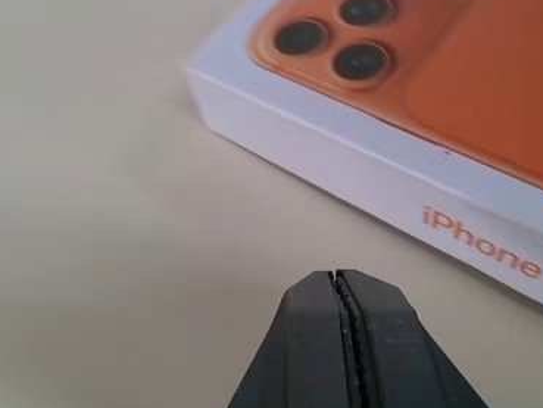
what is distance of the point at [426, 74] to the camera
Answer: about 140 millimetres
Which is nearest the camera out of the point at [268, 174] and the point at [490, 150]?
Answer: the point at [490, 150]
Which one's further back, the point at [342, 302] or the point at [428, 229]?
Answer: the point at [428, 229]
Tell me the distance from the viewpoint to the point at [353, 65].
Answer: about 145 millimetres
Find the distance between the point at [261, 24] and the camera.
Answer: about 160 millimetres
